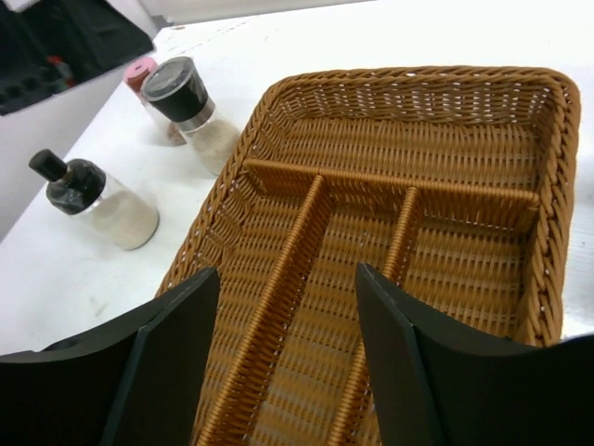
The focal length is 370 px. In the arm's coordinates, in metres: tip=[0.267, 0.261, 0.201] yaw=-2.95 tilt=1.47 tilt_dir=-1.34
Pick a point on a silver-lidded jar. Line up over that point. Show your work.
Silver-lidded jar: at (174, 87)
Going straight down, the gripper lands at: (371, 365)
Gap right in the picture ≈ -0.136 m
Gap up in the picture ≈ 0.241 m
Picture right, in the arm's axes = (cos(yaw), sin(yaw)) = (cos(-2.95), sin(-2.95)) = (-0.982, -0.190)
Picture up, in the arm's axes = (-sin(yaw), cos(yaw)) = (0.190, -0.982)
Move = gap right · picture right + gap up · picture up = -0.136 · (-0.982, -0.190) + 0.241 · (0.190, -0.982) = (0.179, -0.211) m
Goal = tip + move = (0.267, 0.261) + (0.179, -0.211) = (0.446, 0.050) m
Distance to move = √(0.179² + (-0.211)²) = 0.277 m
Lined up already (within 0.02 m)? 0.277 ≥ 0.02, so no
